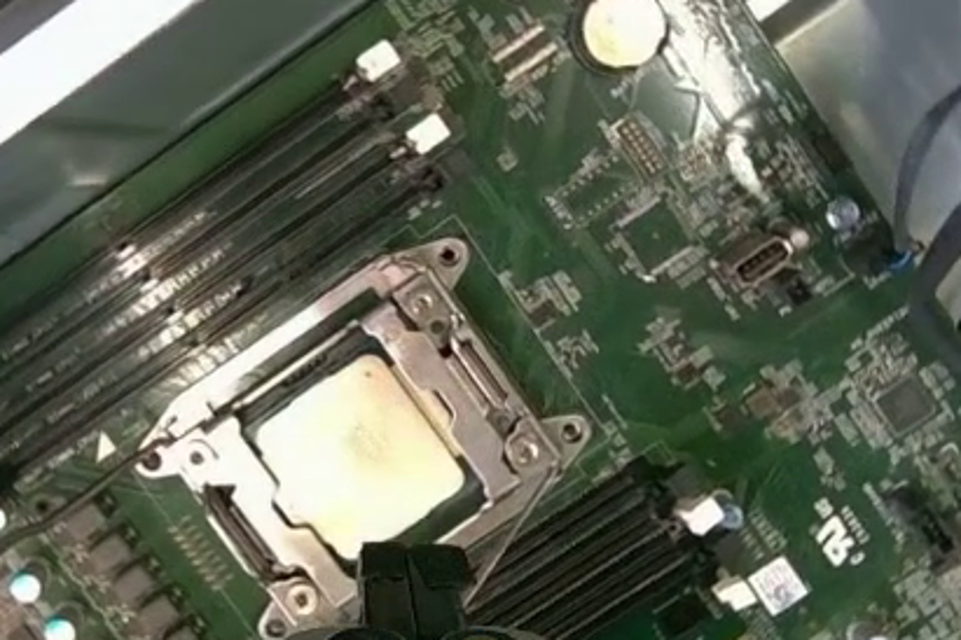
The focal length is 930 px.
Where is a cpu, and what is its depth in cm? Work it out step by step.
Location: (356, 454)
Edges: (302, 392), (402, 531)
Apparent span = √((402 - 302)² + (531 - 392)²) = 171 px
Real span ≈ 4.5 cm
Depth = focal length · real span / apparent span = 930 · 4.5 / 171 = 24.5 cm
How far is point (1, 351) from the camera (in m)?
0.244
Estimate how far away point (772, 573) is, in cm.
24.7
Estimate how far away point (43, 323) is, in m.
0.243
